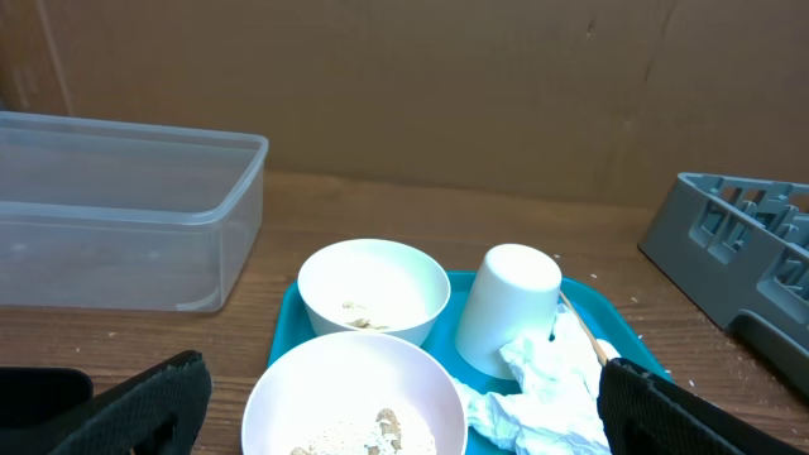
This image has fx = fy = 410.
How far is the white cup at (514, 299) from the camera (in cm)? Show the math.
True size ≈ 10.0 cm
Edge pixels: (488, 373), (533, 250)
Apparent size = √((533 − 488)² + (373 − 250)²) = 131 px
Distance from the camera = focal length × true size ÷ apparent size = 410 × 10.0 ÷ 131 = 31.3 cm
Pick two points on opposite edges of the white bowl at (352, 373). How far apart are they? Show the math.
True size ≈ 11.3 cm
Edge pixels: (252, 393), (456, 393)
Apparent size = 456 − 252 = 204 px
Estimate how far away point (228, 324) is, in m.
0.331
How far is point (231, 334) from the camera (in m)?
0.322
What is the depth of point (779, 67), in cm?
55.6
